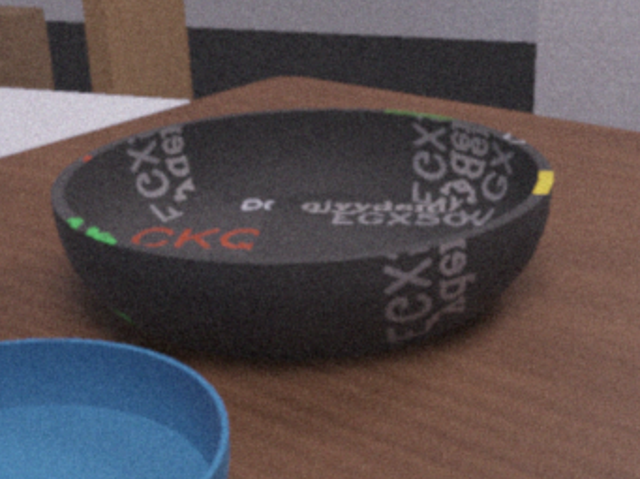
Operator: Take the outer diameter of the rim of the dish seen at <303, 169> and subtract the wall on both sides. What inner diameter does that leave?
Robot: 12.9 centimeters
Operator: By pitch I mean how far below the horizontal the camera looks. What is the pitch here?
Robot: 21°
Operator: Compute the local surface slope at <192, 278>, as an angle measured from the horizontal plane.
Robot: 87°
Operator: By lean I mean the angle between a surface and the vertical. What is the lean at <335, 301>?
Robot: 10°
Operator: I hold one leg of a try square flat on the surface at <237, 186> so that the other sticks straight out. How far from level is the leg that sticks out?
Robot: 34°
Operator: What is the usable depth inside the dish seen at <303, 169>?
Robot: 2.6 centimeters
